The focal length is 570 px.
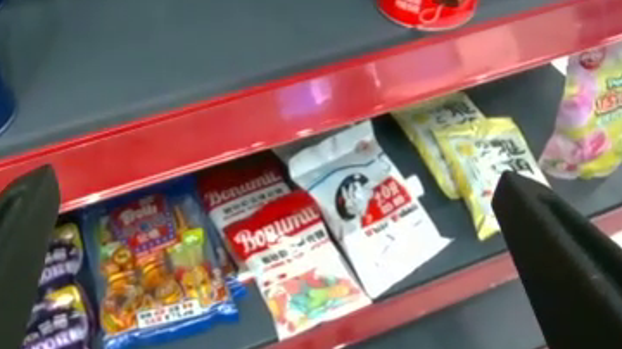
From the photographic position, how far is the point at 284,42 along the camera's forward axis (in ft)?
1.216

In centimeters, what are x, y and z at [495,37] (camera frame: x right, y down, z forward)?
(11.9, -9.0, 40.1)

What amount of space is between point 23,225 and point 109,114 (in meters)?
0.233

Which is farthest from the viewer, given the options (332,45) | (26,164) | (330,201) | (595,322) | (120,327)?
(330,201)

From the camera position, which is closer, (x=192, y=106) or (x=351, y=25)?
(x=192, y=106)

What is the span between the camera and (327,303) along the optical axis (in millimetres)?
694

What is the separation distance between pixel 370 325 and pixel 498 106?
0.423m

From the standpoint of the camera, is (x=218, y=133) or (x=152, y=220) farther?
(x=152, y=220)

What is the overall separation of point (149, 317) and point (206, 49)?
387mm

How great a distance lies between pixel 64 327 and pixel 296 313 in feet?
0.909

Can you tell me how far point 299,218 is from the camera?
2.366 feet

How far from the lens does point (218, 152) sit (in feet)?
1.130

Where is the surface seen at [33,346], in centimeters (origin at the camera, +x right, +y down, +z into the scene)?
(-32.6, 20.1, 61.8)

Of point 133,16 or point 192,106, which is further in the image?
point 133,16

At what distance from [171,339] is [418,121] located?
0.484 meters

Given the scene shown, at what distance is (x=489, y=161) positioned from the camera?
844 mm

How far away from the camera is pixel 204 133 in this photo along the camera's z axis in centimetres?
33.7

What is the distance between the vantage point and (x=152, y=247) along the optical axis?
0.682 meters

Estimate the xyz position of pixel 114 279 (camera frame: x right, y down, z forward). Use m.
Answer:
(-0.237, 0.125, 0.651)

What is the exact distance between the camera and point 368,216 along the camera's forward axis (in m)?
0.745

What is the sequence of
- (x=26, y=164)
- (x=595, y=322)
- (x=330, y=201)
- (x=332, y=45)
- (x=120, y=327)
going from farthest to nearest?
1. (x=330, y=201)
2. (x=120, y=327)
3. (x=332, y=45)
4. (x=26, y=164)
5. (x=595, y=322)

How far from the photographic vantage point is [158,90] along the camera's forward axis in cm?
33.3

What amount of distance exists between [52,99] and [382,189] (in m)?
0.510
